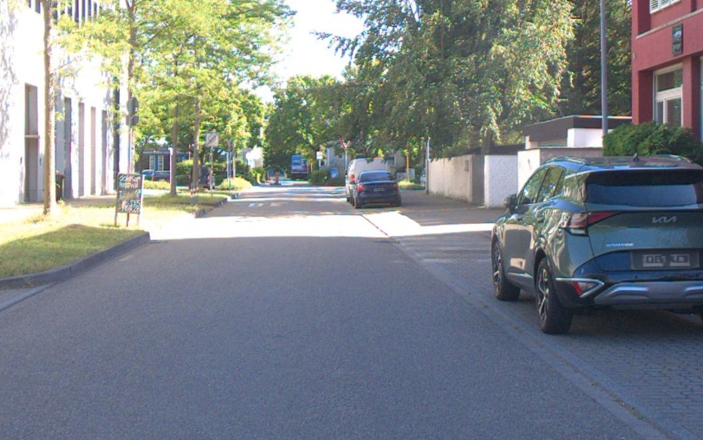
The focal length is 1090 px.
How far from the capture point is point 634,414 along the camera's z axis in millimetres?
7074

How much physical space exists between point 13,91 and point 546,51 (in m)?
18.8

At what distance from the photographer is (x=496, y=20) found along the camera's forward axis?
39.7m

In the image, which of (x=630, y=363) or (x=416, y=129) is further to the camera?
(x=416, y=129)

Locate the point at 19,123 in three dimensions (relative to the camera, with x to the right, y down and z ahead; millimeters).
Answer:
(-11837, -3282, 38767)

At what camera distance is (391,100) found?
38240 millimetres

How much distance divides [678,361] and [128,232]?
16.2m

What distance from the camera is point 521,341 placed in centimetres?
1002

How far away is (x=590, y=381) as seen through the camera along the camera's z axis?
8238mm

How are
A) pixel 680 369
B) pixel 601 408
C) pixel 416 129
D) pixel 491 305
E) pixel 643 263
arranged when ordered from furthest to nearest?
pixel 416 129
pixel 491 305
pixel 643 263
pixel 680 369
pixel 601 408

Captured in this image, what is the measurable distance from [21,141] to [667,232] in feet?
108

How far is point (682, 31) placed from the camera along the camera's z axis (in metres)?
22.9

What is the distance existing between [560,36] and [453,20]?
510cm

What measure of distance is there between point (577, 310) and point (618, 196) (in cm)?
110

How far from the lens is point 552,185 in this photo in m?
11.2

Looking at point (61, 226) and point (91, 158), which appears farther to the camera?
point (91, 158)

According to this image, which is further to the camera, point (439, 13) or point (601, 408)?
point (439, 13)

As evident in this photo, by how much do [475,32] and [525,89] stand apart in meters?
6.39

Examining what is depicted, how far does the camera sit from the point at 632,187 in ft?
32.8

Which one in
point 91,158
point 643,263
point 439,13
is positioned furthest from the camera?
point 91,158

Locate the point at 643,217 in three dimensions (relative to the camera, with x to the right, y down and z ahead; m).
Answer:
(2.62, -0.03, 9.85)

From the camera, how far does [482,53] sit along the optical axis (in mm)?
39224

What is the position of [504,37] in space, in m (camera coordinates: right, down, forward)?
(5.39, -6.11, 38.33)
